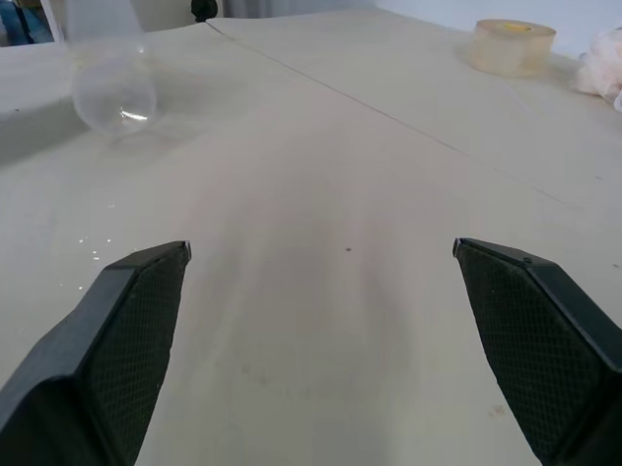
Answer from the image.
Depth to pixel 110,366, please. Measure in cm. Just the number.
6.1

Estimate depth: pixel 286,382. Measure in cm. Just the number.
16.8

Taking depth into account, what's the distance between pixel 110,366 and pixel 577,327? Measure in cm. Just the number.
7.5

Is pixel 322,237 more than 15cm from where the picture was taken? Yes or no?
Yes.

